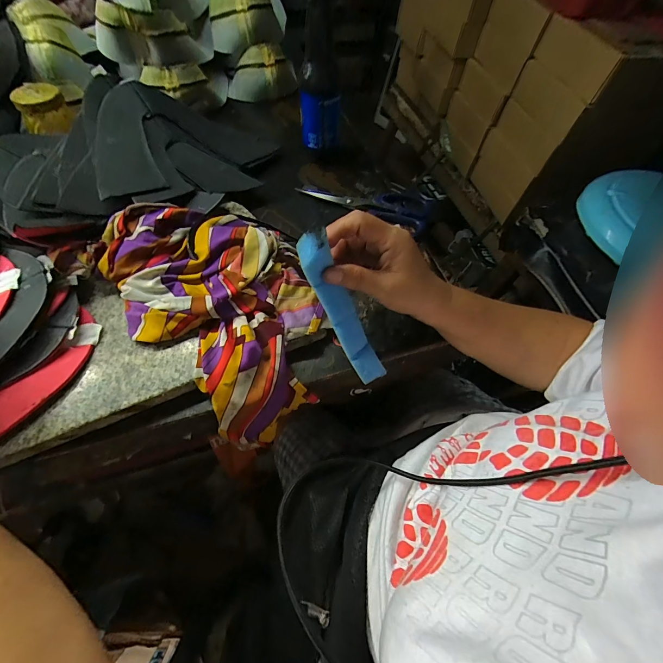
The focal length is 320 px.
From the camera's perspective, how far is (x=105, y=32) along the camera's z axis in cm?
48.4

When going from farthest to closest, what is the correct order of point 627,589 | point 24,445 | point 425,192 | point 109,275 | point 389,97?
1. point 389,97
2. point 425,192
3. point 109,275
4. point 24,445
5. point 627,589

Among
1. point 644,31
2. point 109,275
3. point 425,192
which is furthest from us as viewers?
point 425,192

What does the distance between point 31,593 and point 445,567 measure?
0.816 feet

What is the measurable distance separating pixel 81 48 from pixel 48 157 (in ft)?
1.105

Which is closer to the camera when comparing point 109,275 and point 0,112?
point 109,275

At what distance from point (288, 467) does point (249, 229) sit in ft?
1.173

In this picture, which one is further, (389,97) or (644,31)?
(389,97)

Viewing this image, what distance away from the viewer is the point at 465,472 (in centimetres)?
27.0

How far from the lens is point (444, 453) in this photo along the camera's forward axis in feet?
0.984

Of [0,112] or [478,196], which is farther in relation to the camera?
[478,196]

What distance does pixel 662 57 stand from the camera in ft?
1.731

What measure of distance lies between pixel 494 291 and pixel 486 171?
0.393 meters

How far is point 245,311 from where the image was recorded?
31.8 centimetres

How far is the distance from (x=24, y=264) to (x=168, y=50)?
44.4cm

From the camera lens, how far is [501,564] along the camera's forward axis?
0.637 feet

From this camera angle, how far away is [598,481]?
19.0 cm

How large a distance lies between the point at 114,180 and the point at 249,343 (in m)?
0.280

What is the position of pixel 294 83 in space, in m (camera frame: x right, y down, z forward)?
(-0.071, -0.474, 0.608)

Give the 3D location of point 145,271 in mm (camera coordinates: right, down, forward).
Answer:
(-187, -60, 320)

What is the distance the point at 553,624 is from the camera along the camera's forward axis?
0.149 metres

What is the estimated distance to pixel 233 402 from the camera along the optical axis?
301mm

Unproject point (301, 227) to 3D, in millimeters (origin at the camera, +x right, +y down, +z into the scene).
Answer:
(-42, -148, 455)
